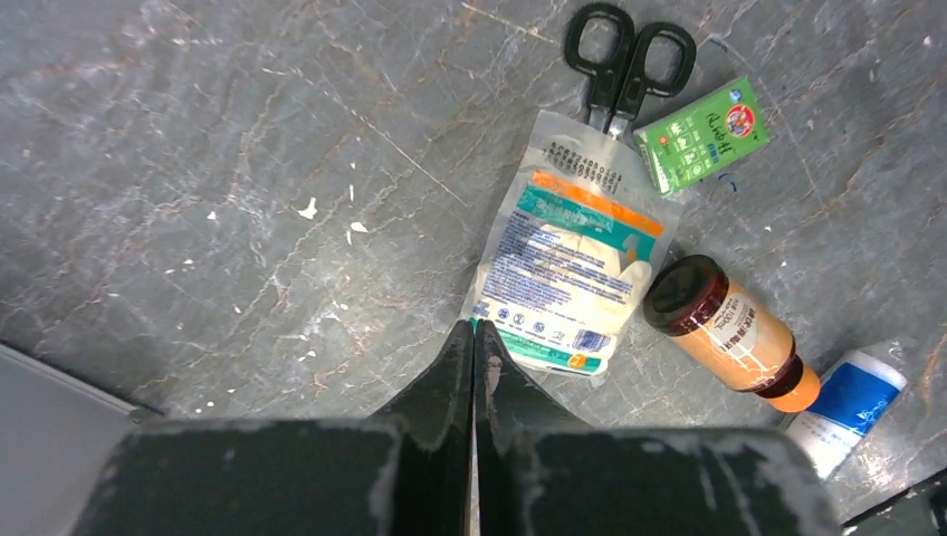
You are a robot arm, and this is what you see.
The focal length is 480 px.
<question>How broad is the orange-brown bottle? In inches, please.</question>
<answer>1.6</answer>
<question>How long is the orange-brown bottle physically? In inches, please.</question>
<answer>4.1</answer>
<question>Distance of the orange-brown bottle from the lens? In inches, please.</question>
<answer>8.8</answer>
<question>For this image, determine the depth of the white packet located at (583, 228). In inches, please.</question>
<answer>9.5</answer>
